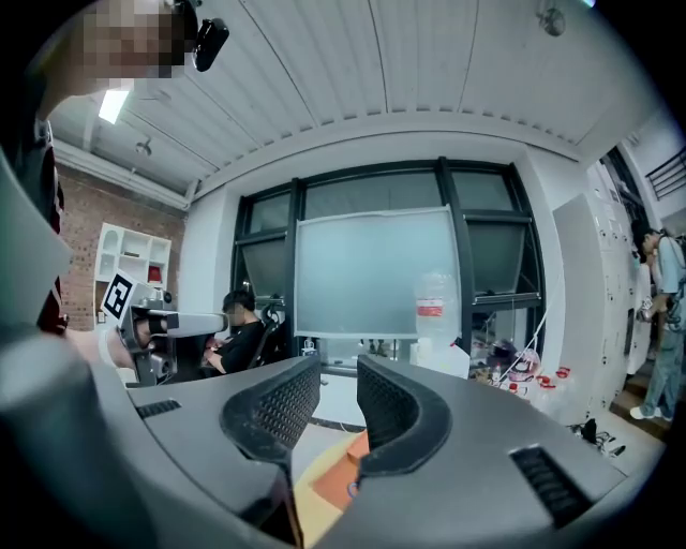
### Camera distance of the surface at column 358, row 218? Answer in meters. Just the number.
1.61

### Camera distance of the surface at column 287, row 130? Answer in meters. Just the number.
1.34

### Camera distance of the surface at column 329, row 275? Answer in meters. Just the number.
1.63

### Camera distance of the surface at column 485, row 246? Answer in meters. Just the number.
1.30

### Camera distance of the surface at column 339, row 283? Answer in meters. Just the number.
1.60

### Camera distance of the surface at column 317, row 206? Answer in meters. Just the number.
1.85

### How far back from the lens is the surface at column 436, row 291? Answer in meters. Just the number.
0.82

